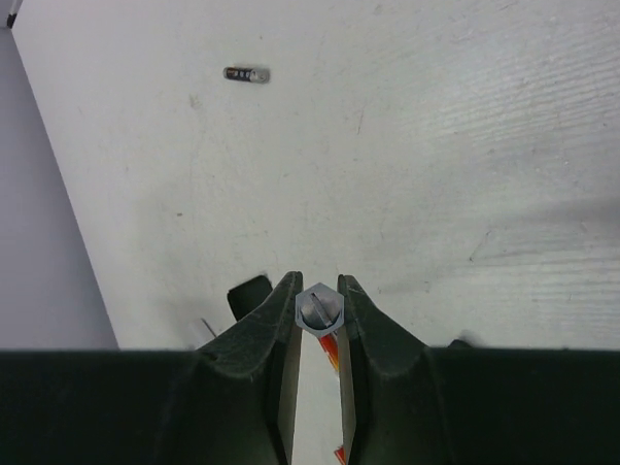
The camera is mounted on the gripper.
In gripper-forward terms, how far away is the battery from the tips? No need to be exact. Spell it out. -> Nineteen centimetres.
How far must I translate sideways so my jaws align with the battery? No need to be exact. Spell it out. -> Left: five centimetres.
